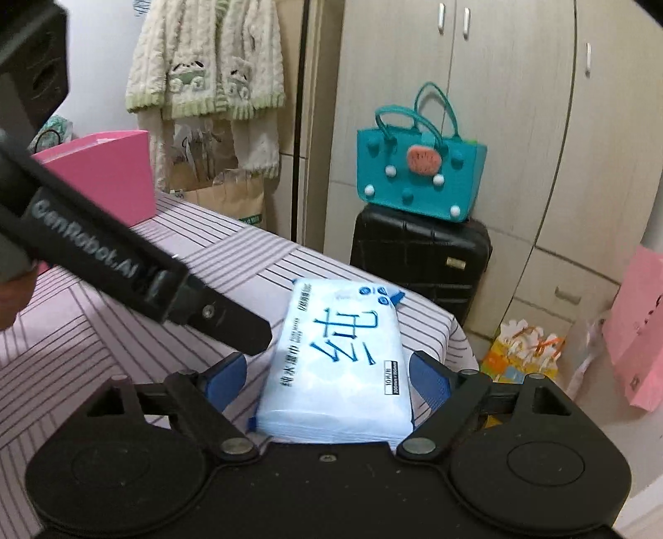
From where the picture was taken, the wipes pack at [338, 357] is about 15.0cm away.
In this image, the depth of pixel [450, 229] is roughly 67.6cm.
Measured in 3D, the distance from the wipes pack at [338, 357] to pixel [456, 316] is 65.5cm.
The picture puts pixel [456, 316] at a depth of 72.1cm.
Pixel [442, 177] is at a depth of 63.4cm.
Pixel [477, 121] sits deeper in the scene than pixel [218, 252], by 40.3cm.
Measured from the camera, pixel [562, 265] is 69.6cm away.
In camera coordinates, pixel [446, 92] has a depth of 66.3cm.
